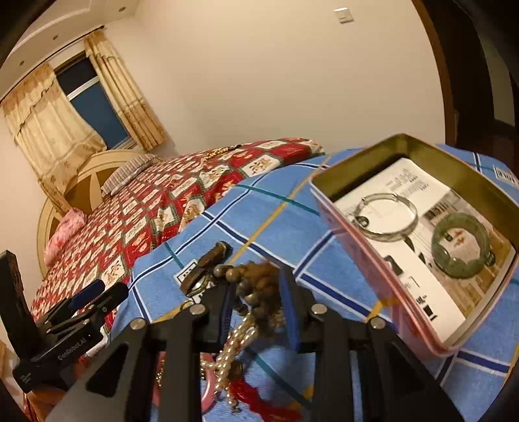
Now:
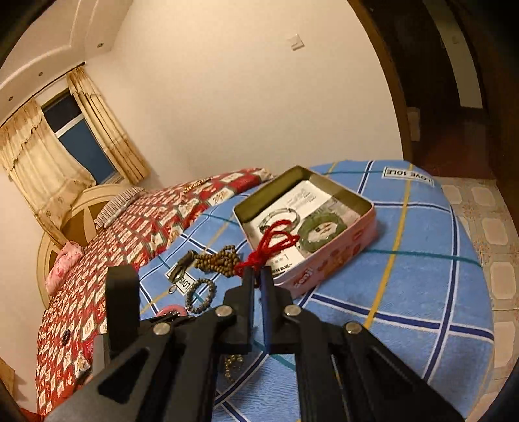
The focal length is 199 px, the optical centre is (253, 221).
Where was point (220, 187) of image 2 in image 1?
[258, 154]
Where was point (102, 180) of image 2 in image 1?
[113, 145]
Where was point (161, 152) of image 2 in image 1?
[180, 119]
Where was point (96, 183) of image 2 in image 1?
[107, 148]
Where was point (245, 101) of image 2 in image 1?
[280, 70]
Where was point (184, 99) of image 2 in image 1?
[211, 64]
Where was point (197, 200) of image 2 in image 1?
[226, 167]
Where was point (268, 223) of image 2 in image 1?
[364, 213]
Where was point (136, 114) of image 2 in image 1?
[156, 79]
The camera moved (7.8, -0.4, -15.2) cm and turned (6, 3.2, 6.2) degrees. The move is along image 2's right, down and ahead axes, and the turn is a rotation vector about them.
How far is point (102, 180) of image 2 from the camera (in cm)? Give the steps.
Same point in image 1: (113, 145)
Lens distortion: too large to triangulate
Depth ~ 174.6 cm
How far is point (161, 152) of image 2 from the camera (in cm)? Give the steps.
Same point in image 1: (180, 119)
Lens distortion: too large to triangulate
Depth ~ 220.2 cm
